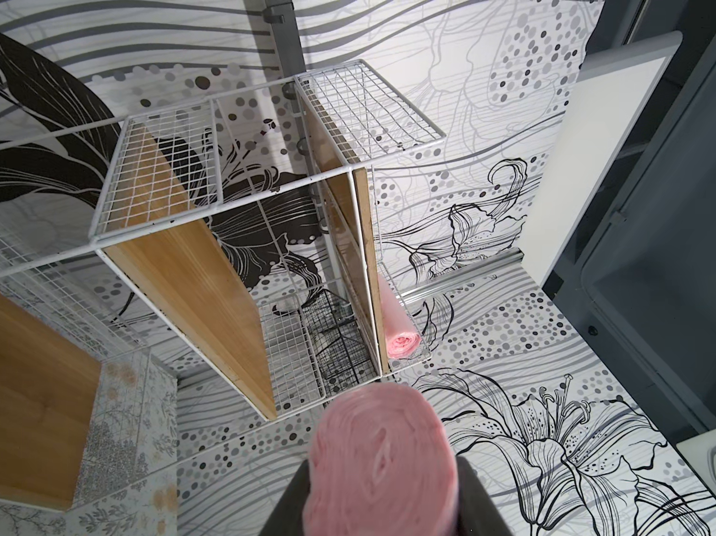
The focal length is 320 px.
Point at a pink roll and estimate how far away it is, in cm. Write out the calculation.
Location: (381, 500)
Opposite edges: (310, 477), (457, 477)
Apparent span = 457 - 310 = 147 px
True span: about 3.6 cm
Depth = focal length * true span / apparent span = 320 * 3.6 / 147 = 7.8 cm
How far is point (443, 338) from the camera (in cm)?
81.5
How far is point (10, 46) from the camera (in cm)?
32.5
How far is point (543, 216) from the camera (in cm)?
89.7
